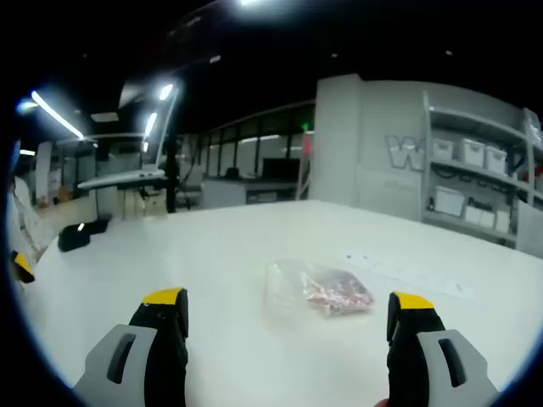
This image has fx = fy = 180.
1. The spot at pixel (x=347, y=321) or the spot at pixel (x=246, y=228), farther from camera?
The spot at pixel (x=246, y=228)
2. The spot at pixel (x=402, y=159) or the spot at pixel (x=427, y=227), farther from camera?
The spot at pixel (x=402, y=159)
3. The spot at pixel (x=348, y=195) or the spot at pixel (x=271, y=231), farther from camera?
The spot at pixel (x=348, y=195)
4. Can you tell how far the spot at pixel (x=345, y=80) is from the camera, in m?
2.081 metres
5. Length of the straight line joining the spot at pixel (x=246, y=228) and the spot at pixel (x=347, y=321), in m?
0.333 metres
